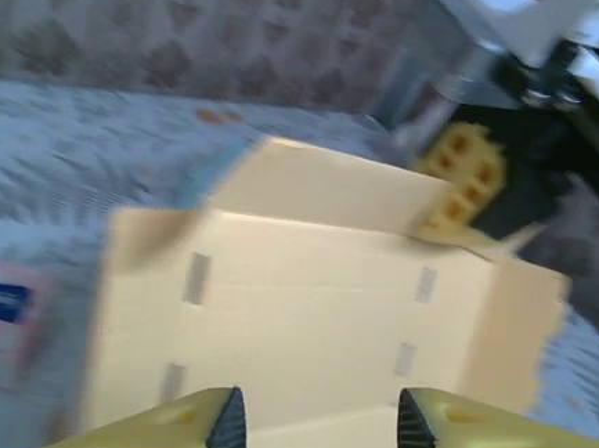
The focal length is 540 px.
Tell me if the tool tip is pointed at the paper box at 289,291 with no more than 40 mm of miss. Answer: no
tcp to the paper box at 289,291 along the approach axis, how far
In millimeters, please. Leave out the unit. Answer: 130
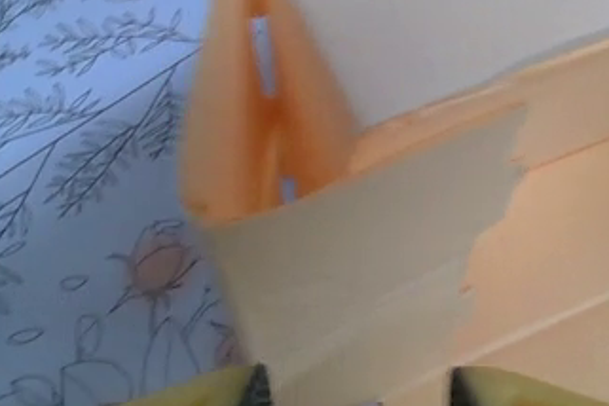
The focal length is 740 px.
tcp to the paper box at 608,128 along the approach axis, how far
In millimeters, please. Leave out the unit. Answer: 100
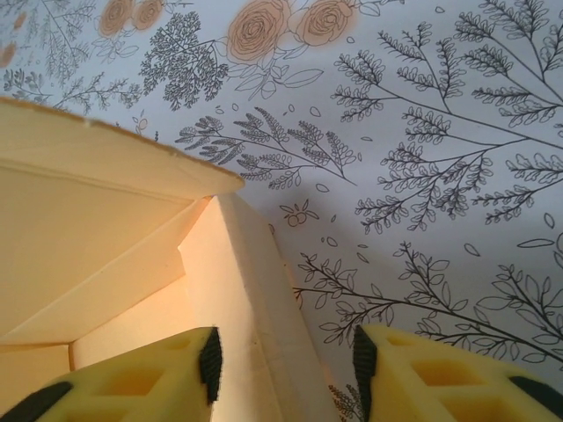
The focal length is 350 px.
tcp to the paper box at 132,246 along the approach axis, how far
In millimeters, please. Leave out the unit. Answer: 37
